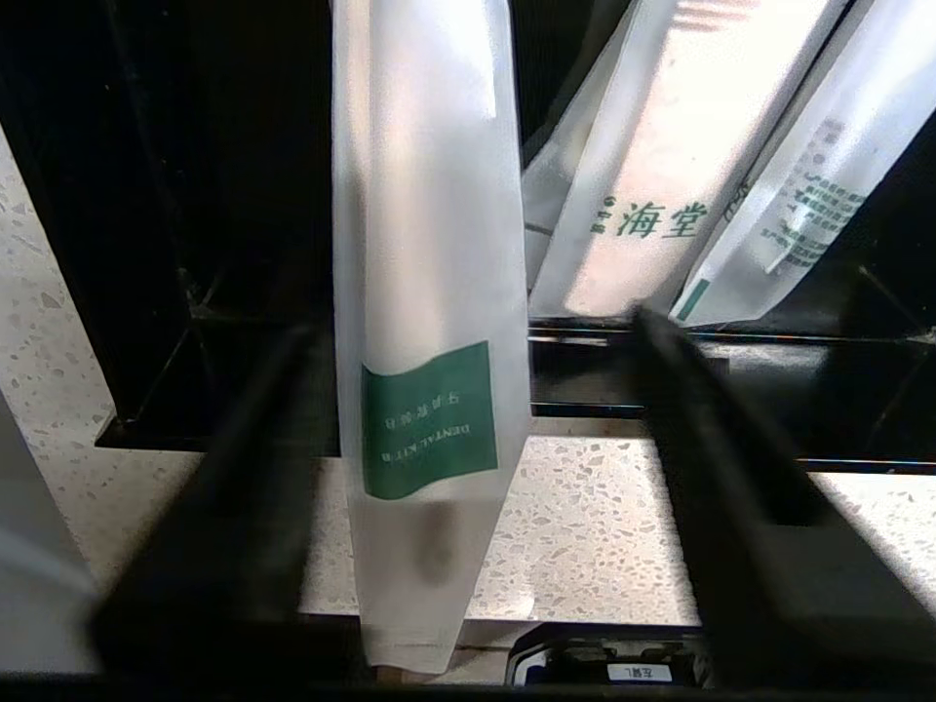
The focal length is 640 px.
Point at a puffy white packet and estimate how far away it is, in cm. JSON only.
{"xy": [916, 42], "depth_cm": 10.2}
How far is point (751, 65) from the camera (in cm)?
11.0
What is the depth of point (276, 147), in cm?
13.9
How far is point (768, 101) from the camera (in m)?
0.116
